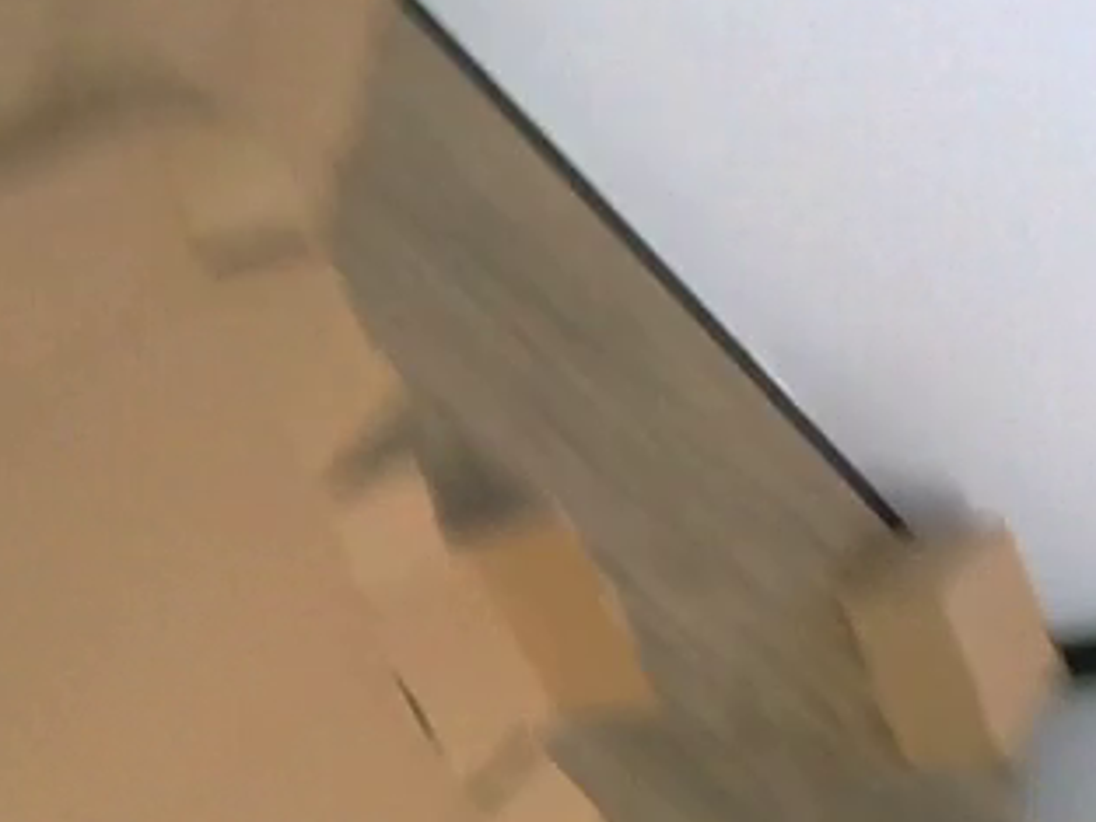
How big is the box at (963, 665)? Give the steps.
Physical size ~ 13.0 cm
Endpoints: (918, 543), (999, 764)
Size in pixels = sqrt((999 - 918)**2 + (764 - 543)**2) = 235 px
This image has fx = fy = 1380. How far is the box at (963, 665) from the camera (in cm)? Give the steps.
Distance from the camera = focal length * physical size / size in pixels = 1380 * 13.0 / 235 = 76.3 cm
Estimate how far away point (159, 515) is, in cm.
43.1
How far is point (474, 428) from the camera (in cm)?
58.2
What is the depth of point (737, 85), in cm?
63.3
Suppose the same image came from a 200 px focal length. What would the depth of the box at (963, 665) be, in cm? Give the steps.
Distance from the camera = focal length * physical size / size in pixels = 200 * 13.0 / 235 = 11.1 cm
